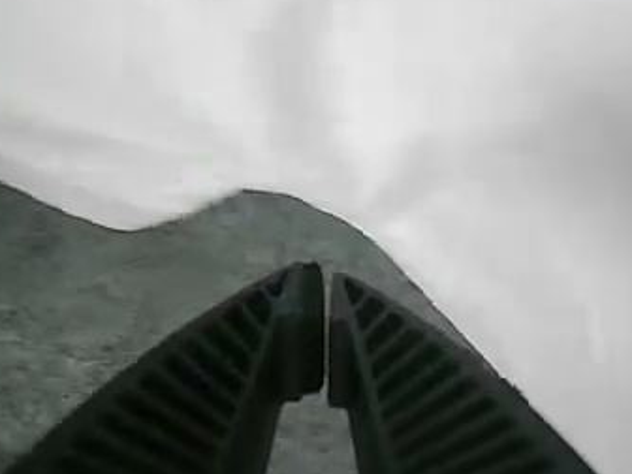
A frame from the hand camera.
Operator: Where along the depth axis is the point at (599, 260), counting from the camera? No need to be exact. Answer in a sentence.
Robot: The distance between the lens and the point at (599, 260) is 0.21m.
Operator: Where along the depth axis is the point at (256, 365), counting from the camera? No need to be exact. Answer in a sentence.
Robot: The distance between the lens and the point at (256, 365) is 0.11m.
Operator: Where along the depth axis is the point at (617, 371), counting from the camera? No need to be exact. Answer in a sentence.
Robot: The distance between the lens and the point at (617, 371) is 0.23m.
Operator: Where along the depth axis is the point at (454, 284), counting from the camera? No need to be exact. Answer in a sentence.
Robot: The distance between the lens and the point at (454, 284) is 0.22m.
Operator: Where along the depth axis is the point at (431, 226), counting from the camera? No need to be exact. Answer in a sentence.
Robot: The distance between the lens and the point at (431, 226) is 0.21m.
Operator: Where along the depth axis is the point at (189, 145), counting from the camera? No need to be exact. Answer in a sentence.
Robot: The distance between the lens and the point at (189, 145) is 0.20m.
